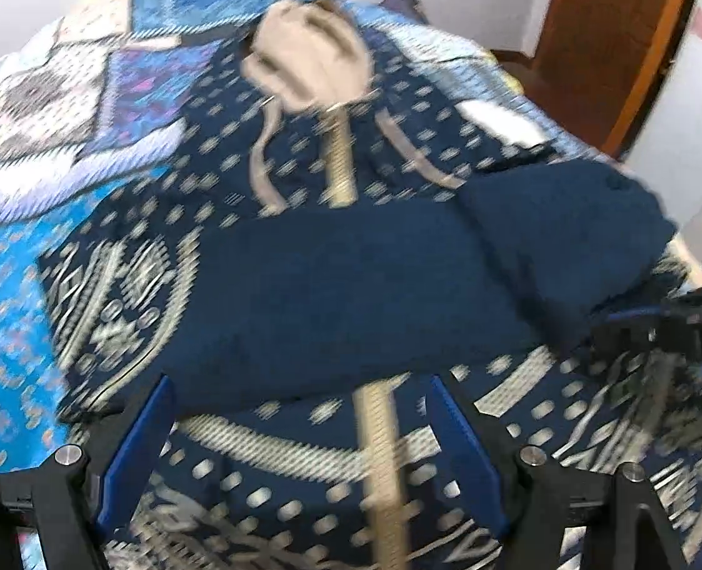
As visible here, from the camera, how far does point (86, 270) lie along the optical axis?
0.811 ft

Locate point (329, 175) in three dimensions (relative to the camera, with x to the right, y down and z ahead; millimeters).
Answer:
(-16, -83, 283)

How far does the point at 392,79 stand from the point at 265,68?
122mm

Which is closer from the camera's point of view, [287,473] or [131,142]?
[287,473]

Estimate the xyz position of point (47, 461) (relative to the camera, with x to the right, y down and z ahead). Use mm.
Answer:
(-64, 40, 58)

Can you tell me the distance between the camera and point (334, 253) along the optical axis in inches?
10.25

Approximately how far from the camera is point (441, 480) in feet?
0.547

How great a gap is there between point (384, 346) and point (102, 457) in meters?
0.169

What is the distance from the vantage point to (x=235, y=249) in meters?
0.266

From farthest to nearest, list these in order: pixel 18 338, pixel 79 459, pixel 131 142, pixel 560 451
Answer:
pixel 131 142 → pixel 18 338 → pixel 560 451 → pixel 79 459

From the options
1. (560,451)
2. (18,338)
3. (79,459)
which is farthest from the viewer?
(18,338)

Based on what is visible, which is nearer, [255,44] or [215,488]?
[215,488]

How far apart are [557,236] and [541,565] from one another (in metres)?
0.233

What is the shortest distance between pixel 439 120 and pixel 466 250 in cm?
14.1

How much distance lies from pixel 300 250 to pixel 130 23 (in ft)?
1.730

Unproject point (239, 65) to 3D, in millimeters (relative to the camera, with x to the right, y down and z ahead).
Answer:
(-106, -222, 328)

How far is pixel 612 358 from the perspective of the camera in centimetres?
20.5

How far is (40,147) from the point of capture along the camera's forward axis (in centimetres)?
31.1

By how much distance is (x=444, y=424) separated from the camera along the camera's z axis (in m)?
0.101

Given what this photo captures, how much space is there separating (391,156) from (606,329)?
19.9 cm

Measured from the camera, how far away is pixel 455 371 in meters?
0.209

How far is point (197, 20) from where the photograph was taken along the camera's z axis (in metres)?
0.477

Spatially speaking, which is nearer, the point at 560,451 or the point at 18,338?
the point at 560,451
